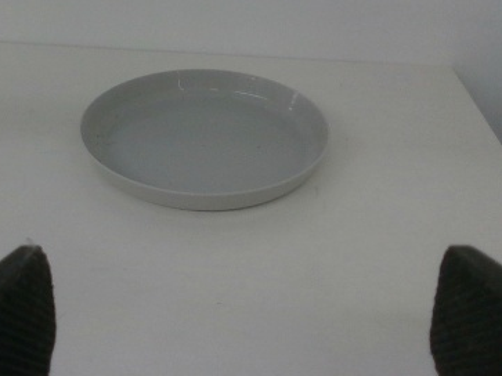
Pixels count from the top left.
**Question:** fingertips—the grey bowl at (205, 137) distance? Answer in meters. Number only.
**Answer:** 0.362

